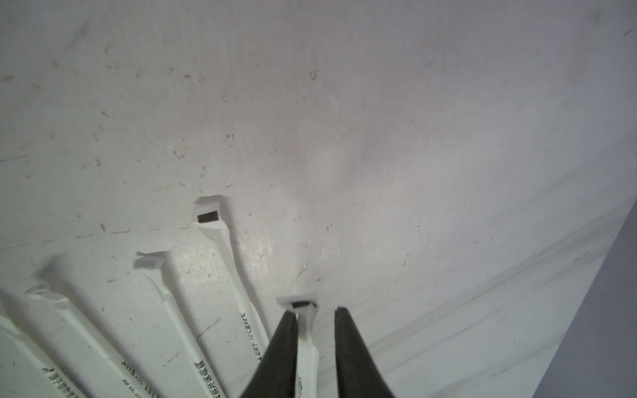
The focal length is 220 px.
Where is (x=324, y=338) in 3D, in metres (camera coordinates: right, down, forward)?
(0.007, 0.103, 0.172)

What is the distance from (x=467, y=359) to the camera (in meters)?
0.222

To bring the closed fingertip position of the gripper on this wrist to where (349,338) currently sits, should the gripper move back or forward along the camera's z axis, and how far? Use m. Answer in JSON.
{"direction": "back", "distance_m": 0.020}

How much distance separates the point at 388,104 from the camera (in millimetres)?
117

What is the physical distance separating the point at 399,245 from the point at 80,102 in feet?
0.592

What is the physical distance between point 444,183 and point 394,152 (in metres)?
0.042

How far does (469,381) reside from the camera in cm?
24.0

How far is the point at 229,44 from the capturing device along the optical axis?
0.312 ft

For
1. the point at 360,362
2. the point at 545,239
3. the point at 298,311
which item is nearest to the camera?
the point at 360,362

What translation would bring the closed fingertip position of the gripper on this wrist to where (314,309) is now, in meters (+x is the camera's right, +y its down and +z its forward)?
(-0.001, 0.026, 0.064)

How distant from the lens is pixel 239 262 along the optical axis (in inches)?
5.30

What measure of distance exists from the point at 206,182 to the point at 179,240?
1.41 inches

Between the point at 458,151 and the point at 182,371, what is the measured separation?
0.231 metres

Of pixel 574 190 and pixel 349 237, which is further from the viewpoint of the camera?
pixel 574 190

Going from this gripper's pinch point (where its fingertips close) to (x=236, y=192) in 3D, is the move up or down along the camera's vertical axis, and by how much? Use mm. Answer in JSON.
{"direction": "up", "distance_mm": 52}

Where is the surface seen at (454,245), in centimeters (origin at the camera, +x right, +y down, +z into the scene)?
(10.2, 3.5, 16.2)

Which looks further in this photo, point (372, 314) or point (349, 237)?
point (372, 314)

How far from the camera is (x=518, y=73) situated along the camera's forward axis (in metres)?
0.123

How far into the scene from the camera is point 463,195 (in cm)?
14.7

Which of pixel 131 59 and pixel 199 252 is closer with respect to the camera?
pixel 131 59

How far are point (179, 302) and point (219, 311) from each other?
0.96 inches

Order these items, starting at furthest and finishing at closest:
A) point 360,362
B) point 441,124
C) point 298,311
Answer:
point 298,311, point 441,124, point 360,362

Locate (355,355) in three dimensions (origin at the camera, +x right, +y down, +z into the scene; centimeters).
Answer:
(1.2, 4.6, 6.9)

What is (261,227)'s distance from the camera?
0.129 m

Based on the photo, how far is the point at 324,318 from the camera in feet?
0.542

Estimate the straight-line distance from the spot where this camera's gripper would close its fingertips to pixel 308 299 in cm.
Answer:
6.3

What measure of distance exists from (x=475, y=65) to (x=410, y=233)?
0.315 feet
